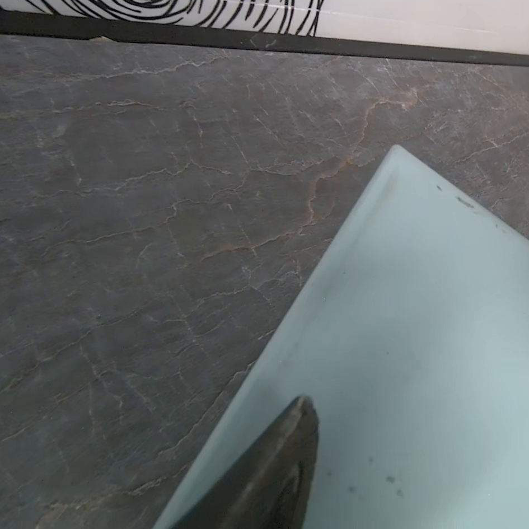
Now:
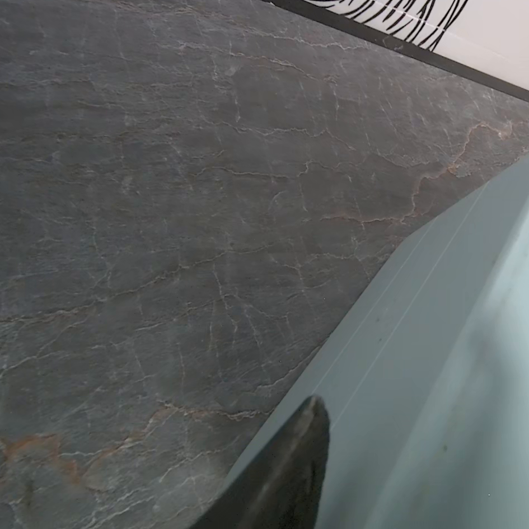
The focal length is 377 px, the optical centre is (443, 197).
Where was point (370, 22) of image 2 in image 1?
[231, 24]
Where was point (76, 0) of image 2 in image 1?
out of view
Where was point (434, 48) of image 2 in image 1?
[315, 32]
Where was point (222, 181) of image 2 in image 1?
[72, 255]
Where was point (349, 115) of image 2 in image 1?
[216, 138]
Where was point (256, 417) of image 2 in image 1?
[163, 483]
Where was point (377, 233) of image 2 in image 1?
[272, 253]
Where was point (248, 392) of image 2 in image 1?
[148, 461]
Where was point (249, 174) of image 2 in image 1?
[105, 237]
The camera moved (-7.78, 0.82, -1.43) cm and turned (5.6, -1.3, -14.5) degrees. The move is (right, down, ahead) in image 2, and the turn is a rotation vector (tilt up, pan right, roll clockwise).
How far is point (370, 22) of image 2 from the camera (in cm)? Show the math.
Match in image 1: (231, 24)
Lens distortion: small, but non-square pixels can throw off triangulation
Estimated depth: about 40.0 cm
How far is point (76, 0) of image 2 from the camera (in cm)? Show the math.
Match in image 1: out of view, so can't triangulate
Estimated depth: about 23.3 cm
